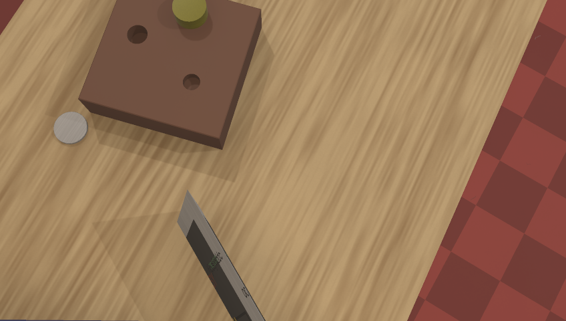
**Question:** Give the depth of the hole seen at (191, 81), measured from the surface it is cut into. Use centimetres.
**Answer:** 0.5 cm

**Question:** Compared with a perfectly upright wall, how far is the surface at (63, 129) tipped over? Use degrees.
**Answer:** 90°

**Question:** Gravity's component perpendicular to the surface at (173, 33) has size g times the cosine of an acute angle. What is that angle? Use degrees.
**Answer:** 0°

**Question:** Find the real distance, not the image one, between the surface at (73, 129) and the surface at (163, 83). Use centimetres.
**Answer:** 6.3 cm

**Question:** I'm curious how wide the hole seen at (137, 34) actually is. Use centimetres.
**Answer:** 1.2 cm

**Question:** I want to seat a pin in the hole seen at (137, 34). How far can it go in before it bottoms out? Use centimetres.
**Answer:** 1.0 cm

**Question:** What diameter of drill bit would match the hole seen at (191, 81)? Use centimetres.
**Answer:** 1.0 cm

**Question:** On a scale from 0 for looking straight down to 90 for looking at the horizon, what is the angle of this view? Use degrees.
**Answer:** 14°

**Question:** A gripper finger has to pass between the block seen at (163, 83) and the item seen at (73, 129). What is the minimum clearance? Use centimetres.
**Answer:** 0.5 cm

